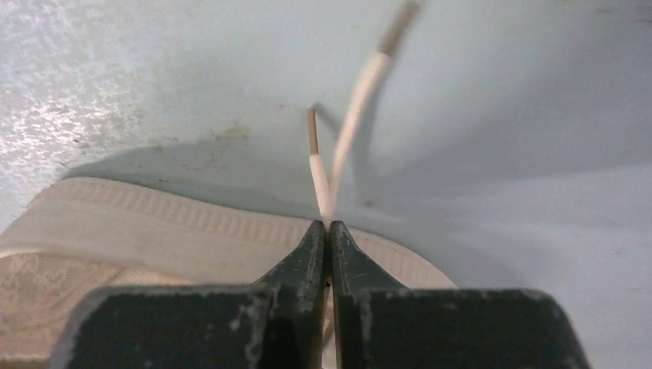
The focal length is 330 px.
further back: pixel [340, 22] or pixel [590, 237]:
Pixel [590, 237]
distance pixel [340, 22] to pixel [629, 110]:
4 in
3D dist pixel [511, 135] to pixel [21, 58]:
8 in
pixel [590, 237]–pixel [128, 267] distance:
9 in
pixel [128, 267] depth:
5 in
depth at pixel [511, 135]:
5 in
